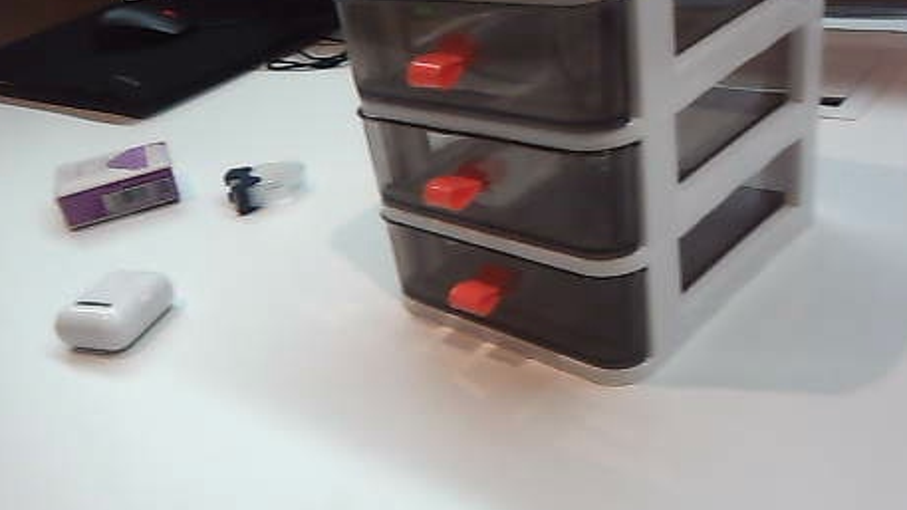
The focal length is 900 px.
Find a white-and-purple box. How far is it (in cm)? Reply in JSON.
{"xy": [131, 179], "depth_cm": 57.5}
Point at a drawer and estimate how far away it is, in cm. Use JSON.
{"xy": [546, 197], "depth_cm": 32.8}
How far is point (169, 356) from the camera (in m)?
0.430
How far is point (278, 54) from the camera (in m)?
0.854
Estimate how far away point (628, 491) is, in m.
0.303
